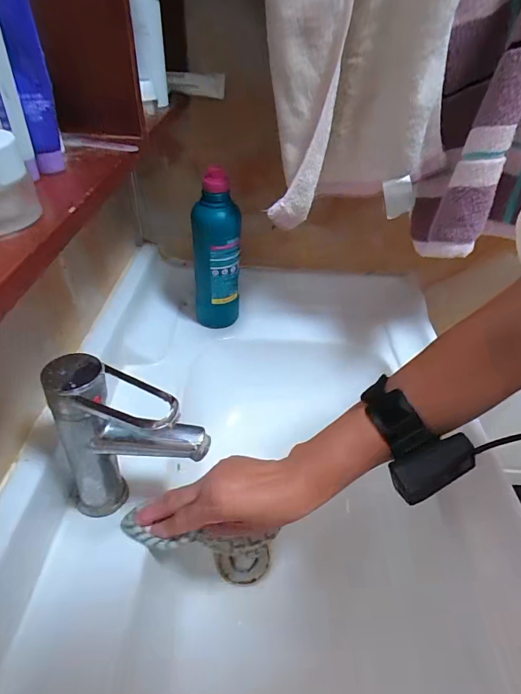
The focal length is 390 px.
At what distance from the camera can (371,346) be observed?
60.4cm

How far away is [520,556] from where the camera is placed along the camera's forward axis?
50.4 centimetres

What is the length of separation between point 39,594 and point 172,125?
1.770 feet

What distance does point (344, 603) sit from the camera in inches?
20.73

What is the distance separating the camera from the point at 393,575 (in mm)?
535

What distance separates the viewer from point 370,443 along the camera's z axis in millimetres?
348

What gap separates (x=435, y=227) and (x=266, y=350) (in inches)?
11.22

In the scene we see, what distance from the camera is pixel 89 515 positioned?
0.38m

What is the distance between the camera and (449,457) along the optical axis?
330 mm

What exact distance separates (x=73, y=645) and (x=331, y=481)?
0.846ft

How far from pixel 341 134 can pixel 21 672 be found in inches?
22.82

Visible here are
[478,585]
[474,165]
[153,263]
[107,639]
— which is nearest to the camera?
[107,639]

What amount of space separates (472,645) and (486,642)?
0.053 feet

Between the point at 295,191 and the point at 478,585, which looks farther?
the point at 478,585

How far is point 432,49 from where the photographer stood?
14.00 inches

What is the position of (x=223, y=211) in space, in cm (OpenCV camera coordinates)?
(-4.7, -17.6, 50.8)

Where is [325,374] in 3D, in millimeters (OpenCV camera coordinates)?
(97, 42, 586)

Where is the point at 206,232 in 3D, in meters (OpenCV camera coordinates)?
(-0.070, -0.149, 0.510)

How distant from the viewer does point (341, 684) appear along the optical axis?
467 millimetres

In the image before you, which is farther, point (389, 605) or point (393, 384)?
point (389, 605)

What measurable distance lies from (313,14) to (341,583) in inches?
25.42

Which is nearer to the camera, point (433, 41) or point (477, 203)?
point (433, 41)

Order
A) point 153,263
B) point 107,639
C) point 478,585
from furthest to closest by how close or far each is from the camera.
point 153,263
point 478,585
point 107,639
